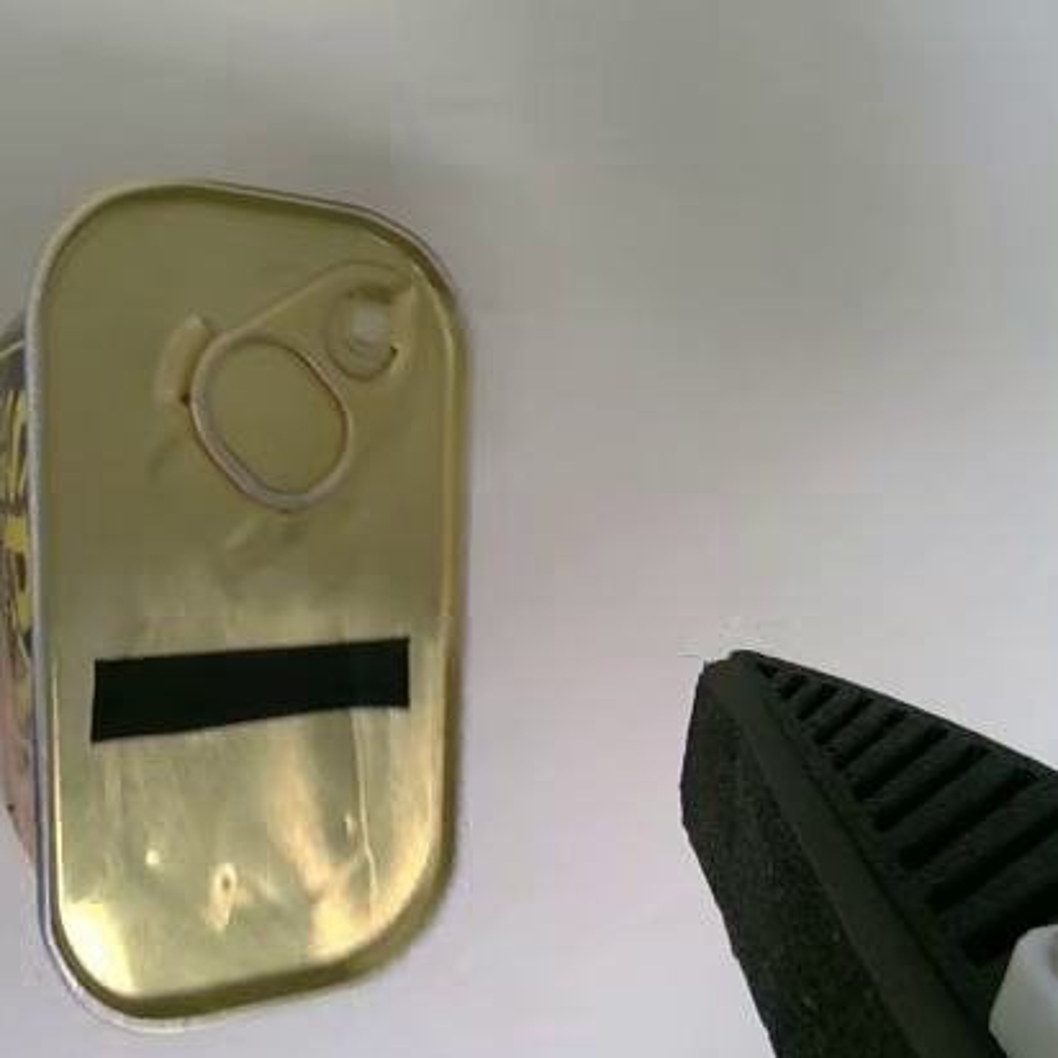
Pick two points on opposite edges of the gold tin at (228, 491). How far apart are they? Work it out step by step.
Actual size ≈ 9.4 cm
Edges: (228, 186), (228, 1010)
Size in pixels = 1010 - 186 = 824 px
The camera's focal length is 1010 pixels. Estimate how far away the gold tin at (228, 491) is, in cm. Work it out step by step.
Distance = focal length · actual size / size in pixels = 1010 · 9.4 / 824 = 11.5 cm
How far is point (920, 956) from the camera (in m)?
0.072
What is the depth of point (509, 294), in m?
0.185
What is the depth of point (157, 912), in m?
0.113
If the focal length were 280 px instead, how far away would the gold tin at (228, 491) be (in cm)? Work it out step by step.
Distance = focal length · actual size / size in pixels = 280 · 9.4 / 824 = 3.2 cm
